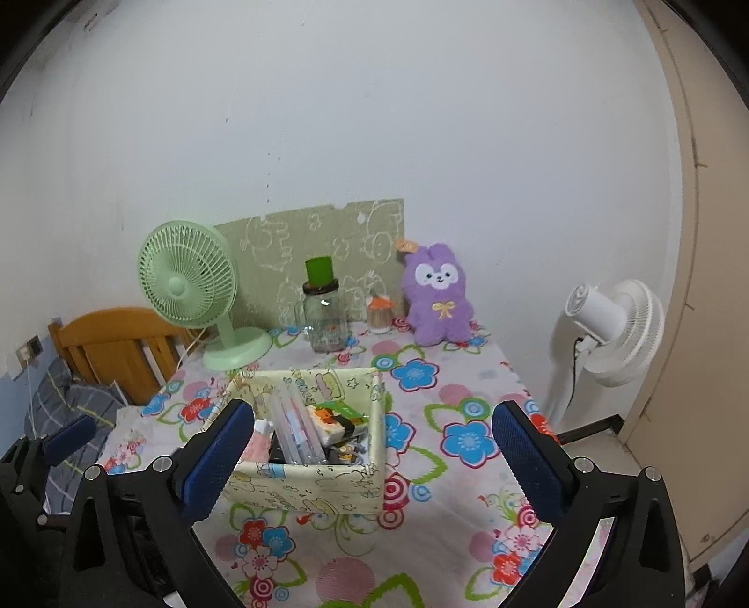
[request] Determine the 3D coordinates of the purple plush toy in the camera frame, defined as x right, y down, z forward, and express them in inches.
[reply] (4.8, -2.9, 22.3)
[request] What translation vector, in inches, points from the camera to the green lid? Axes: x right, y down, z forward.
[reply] (-4.0, -3.9, 20.7)
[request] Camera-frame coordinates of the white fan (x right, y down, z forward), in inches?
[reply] (23.3, 2.0, 20.8)
